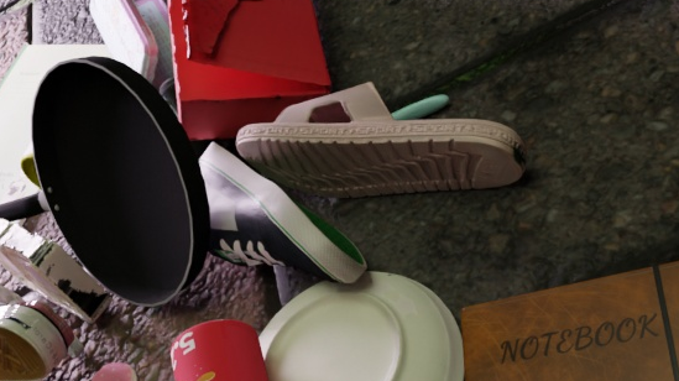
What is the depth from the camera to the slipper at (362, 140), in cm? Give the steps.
Edges: (236, 151), (517, 134)
Physical size across the line of sight ≈ 22.9 cm
Apparent size = √((517 - 236)² + (151 - 134)²) = 282 px
Focal length ≈ 1130 px
Depth = focal length × physical size / apparent size = 1130 × 22.9 / 282 = 91.8 cm
